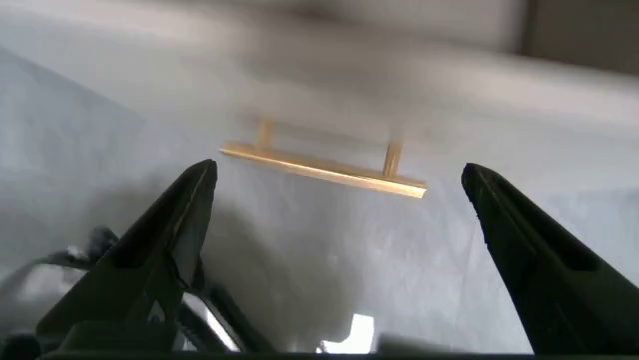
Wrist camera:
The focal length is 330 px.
> distance camera the spot at [187, 155]
Roughly is fine.
27 inches
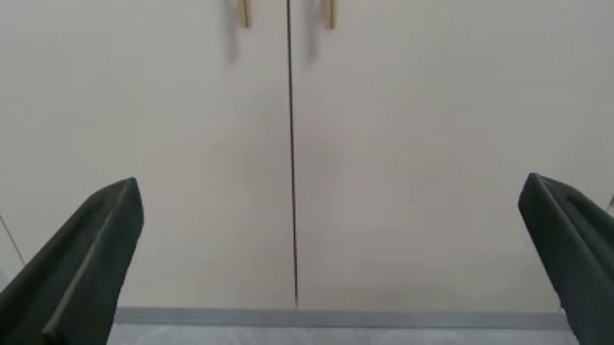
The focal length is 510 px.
> distance camera the spot at [161, 278]
Roughly is fine.
29 inches
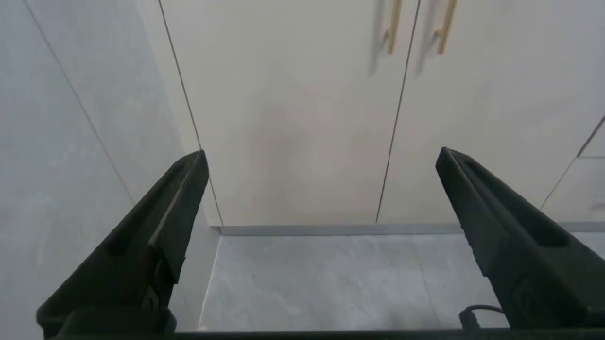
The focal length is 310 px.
> distance camera the spot at [256, 241]
Roughly is fine.
36 inches
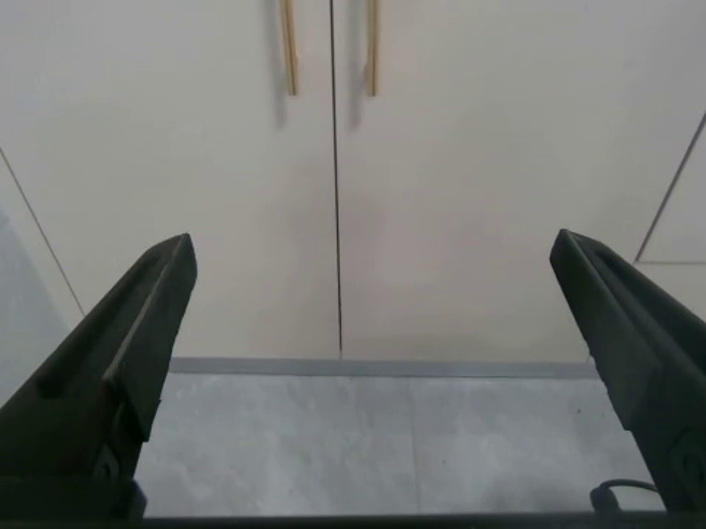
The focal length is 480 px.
> distance camera the spot at [287, 476]
Roughly is fine.
29 inches
